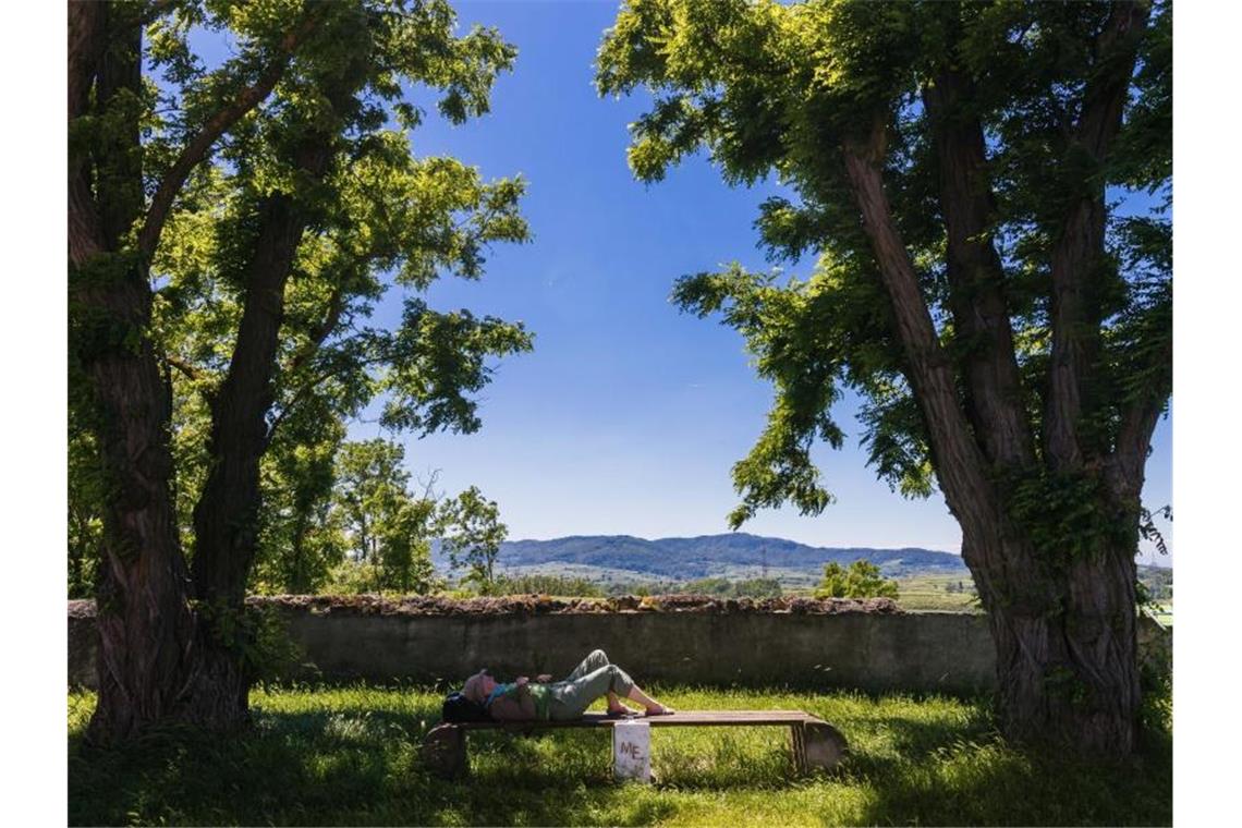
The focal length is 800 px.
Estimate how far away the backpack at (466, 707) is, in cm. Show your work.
Endpoints: (441, 709), (487, 708)
Real size ≈ 35.5 cm
Size in the image = √((487 − 441)² + (709 − 708)²) = 46 px
Distance from the camera = focal length × real size / size in the image = 800 × 35.5 / 46 = 617.4 cm
